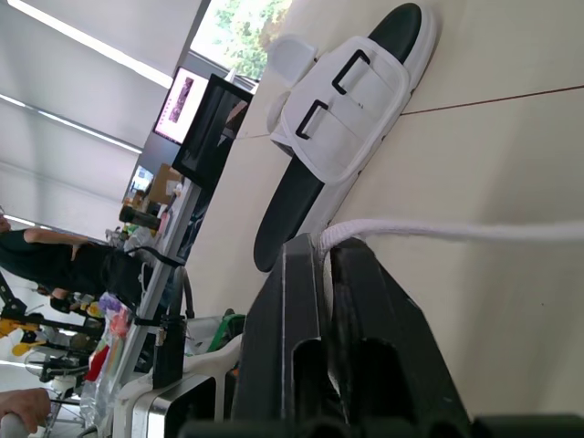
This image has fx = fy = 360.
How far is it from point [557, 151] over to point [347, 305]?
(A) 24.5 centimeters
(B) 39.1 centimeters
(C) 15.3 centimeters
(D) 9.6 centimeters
C
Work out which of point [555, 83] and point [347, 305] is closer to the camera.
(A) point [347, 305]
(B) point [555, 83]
A
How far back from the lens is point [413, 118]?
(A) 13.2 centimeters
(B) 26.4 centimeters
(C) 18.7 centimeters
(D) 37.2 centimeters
B
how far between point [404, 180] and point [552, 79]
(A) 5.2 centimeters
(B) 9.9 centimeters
B
